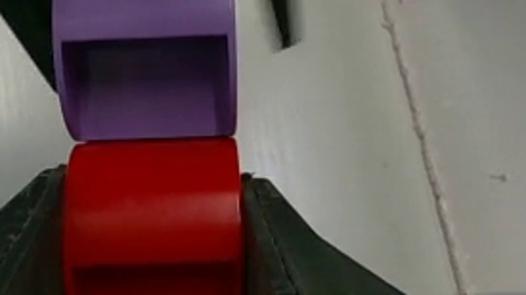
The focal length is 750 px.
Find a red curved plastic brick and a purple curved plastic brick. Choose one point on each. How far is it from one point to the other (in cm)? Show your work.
Red curved plastic brick: at (152, 205), depth ~ 13.2 cm
Purple curved plastic brick: at (142, 12), depth ~ 13.1 cm
Gap across the image ~ 3.4 cm
Depth gap = 13.2 - 13.1 = 0.1 cm
Straight-line distance = sqrt(gap across the image**2 + depth gap**2) = sqrt(3.4**2 + 0.1**2) = 3.4 cm
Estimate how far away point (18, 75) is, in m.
0.401
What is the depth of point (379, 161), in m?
0.428
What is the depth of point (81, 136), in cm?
14.3
